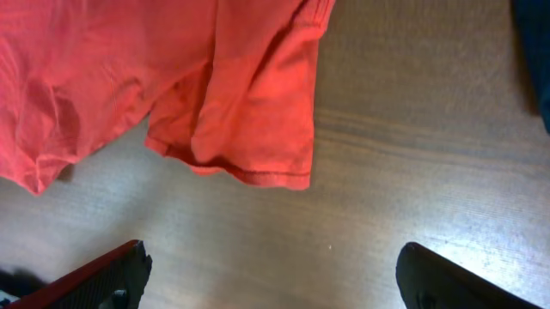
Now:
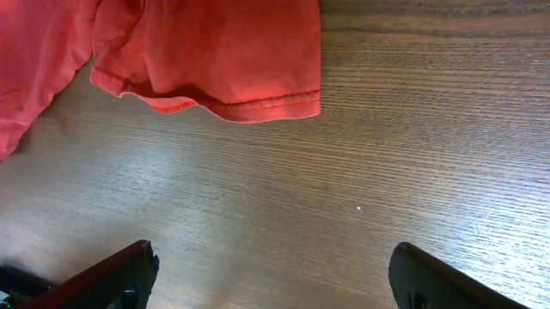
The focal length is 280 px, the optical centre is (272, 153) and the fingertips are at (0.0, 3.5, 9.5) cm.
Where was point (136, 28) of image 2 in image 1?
[184, 113]
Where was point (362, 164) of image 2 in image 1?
[333, 220]
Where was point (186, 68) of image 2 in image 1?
[221, 147]
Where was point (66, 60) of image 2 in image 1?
[119, 123]
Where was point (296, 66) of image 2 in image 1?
[297, 156]
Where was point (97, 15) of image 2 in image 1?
[158, 102]
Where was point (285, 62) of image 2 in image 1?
[289, 152]
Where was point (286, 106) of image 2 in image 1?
[287, 179]
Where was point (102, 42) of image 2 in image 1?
[158, 120]
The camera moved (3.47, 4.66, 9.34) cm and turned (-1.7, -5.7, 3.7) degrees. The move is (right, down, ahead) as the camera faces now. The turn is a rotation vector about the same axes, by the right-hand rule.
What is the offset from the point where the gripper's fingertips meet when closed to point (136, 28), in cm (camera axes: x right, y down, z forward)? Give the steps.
Same point in image 1: (184, 113)
Lens distortion: small
With the camera's turn undone = (184, 113) rotated by (1.7, 5.7, -3.7) degrees = (211, 110)
Parallax in y = 110 - 28 = 82 px
Pixels from centre = 110 - 153 = -43 px
Depth = (focal length * move down - pixels from centre * move ahead) / parallax = (280 * 4.66 - (-43) * 9.34) / 82 = (1304.8 - (-401.62)) / 82 = 1706.42 / 82 = 20.8 cm
Right of the camera ≈ -10.2 cm
Down from the camera ≈ -9.4 cm
From the fingertips = (right, down, depth) - fingertips = (-10.2, -9.4, 20.8) - (0.0, 3.5, 9.5) = (-10.2, -12.9, 11.3) cm
Is that point where the fingertips would close? no
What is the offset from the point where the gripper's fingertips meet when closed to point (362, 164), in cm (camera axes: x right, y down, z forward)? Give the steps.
Same point in image 1: (333, 220)
Lens distortion: small
With the camera's turn undone = (333, 220) rotated by (1.7, 5.7, -3.7) degrees = (366, 208)
Parallax in y = 208 - 164 = 44 px
Pixels from centre = 208 - 153 = 55 px
Depth = (focal length * move down - pixels from centre * move ahead) / parallax = (280 * 4.66 - 55 * 9.34) / 44 = (1304.8 - 513.7) / 44 = 791.1 / 44 = 18.0 cm
Right of the camera = (x - centre x) * depth / focal length = (362 - 272) * 18.0 / 280 = 5.8 cm
Down from the camera = (y - centre y) * depth / focal length = (164 - 153) * 18.0 / 280 = 0.7 cm
From the fingertips = (right, down, depth) - fingertips = (5.8, 0.7, 18.0) - (0.0, 3.5, 9.5) = (5.8, -2.8, 8.5) cm
Is that point where the fingertips would close? no
